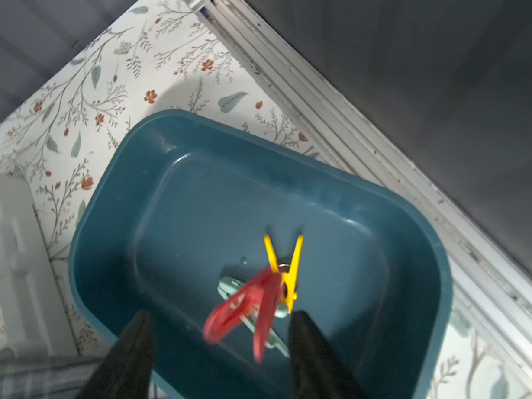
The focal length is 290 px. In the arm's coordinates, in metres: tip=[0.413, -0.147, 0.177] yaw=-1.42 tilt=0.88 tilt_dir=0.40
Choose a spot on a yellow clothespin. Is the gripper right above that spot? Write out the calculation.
Yellow clothespin: pixel (288, 276)
Spot straight below the gripper: (278, 306)
Offset right in the image ≈ 0.007 m
Offset up in the image ≈ 0.019 m
Image right, in the arm's axes = (cos(yaw), sin(yaw)) = (cos(-1.42), sin(-1.42)) = (0.150, -0.989)
Image up, in the arm's axes = (-sin(yaw), cos(yaw)) = (0.989, 0.150)
Move = offset right × image right + offset up × image up = 0.007 × (0.150, -0.989) + 0.019 × (0.989, 0.150) = (0.020, -0.004) m
Goal = tip + move = (0.413, -0.147) + (0.020, -0.004) = (0.433, -0.151) m
Distance to move = √(0.020² + (-0.004)²) = 0.02040 m
Lined up (within 0.02 m)? 0.02040 ≥ 0.02, so no
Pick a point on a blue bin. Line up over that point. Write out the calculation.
Blue bin: pixel (110, 178)
Spot straight below the gripper: (278, 306)
Offset right in the image ≈ -0.131 m
Offset up in the image ≈ 0.091 m
Image right, in the arm's axes = (cos(yaw), sin(yaw)) = (cos(-1.42), sin(-1.42)) = (0.150, -0.989)
Image up, in the arm's axes = (-sin(yaw), cos(yaw)) = (0.989, 0.150)
Move = offset right × image right + offset up × image up = -0.131 × (0.150, -0.989) + 0.091 × (0.989, 0.150) = (0.070, 0.143) m
Goal = tip + move = (0.413, -0.147) + (0.070, 0.143) = (0.483, -0.004) m
Distance to move = √(0.070² + 0.143²) = 0.159 m
Lined up already (within 0.02 m)? 0.159 ≥ 0.02, so no
